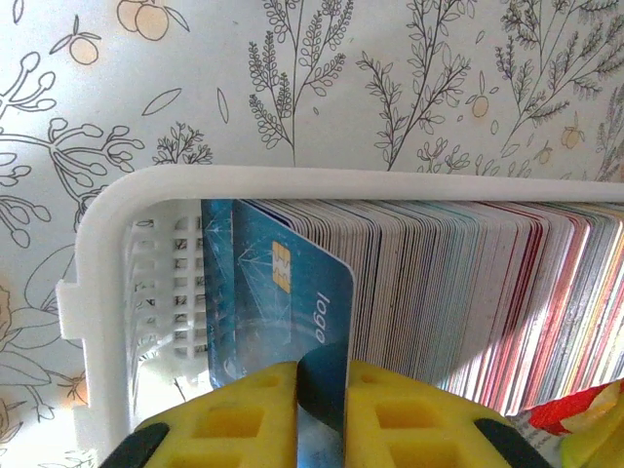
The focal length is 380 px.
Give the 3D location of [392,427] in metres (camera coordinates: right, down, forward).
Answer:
(0.015, 0.037, 0.073)

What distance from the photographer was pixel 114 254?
8.6 cm

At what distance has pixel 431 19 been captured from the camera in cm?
14.2

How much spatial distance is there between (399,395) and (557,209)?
106 millimetres

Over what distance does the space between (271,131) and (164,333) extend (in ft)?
0.274

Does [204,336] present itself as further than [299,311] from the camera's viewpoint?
Yes

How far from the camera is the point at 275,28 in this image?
0.122 meters

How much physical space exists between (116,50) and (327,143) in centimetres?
7.3

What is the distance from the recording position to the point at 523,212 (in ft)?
0.417

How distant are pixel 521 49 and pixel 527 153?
49 mm

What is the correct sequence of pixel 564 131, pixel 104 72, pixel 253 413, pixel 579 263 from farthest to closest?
pixel 564 131
pixel 579 263
pixel 104 72
pixel 253 413

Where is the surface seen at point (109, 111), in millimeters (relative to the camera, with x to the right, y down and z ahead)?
(-60, -36, 111)

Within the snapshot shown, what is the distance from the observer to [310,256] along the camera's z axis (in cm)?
8.0

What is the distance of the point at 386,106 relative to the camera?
0.147 meters

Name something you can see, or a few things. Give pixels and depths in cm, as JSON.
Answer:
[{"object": "foremost teal-blue card", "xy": [284, 283], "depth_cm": 9.0}, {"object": "white slotted tray", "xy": [108, 245], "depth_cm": 8.5}]

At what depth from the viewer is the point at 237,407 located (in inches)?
2.79

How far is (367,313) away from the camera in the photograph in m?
0.101

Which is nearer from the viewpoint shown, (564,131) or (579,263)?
(579,263)
